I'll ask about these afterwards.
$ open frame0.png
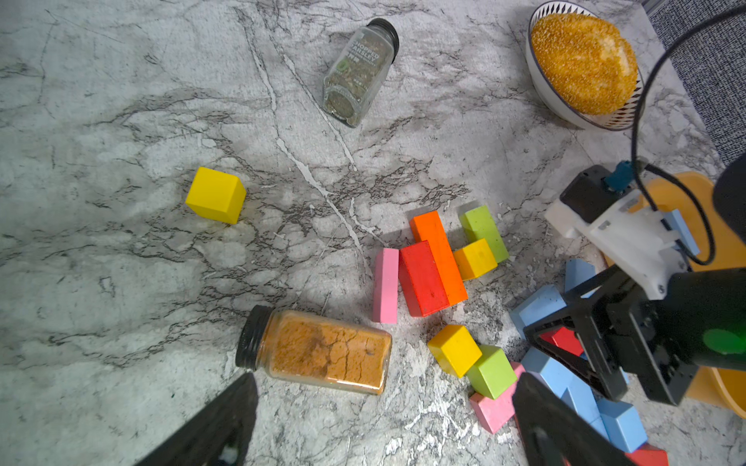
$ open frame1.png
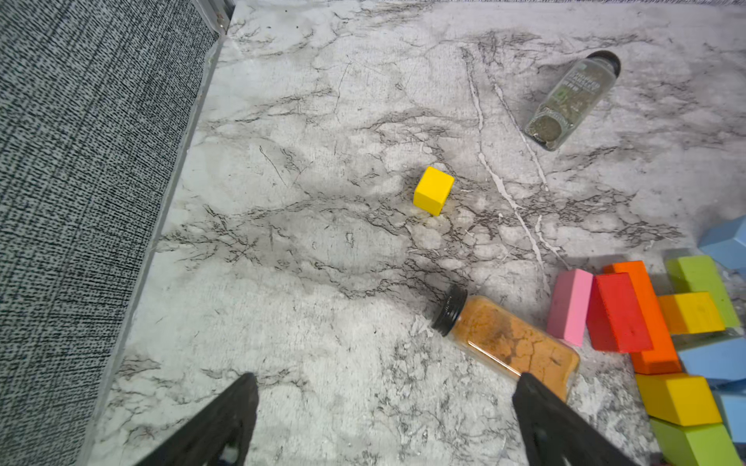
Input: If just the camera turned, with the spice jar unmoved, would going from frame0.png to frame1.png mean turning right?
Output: no
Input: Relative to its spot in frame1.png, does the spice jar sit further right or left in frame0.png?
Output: left
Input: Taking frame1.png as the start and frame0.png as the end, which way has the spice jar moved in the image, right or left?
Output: left
